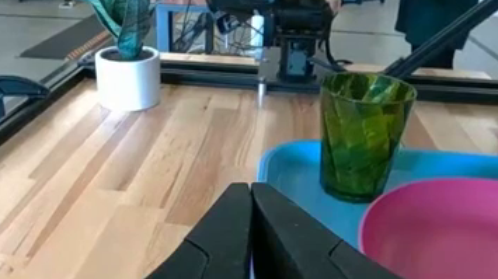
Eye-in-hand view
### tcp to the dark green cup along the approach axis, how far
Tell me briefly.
The dark green cup: 306 millimeters.

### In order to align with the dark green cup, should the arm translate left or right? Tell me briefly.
Right!

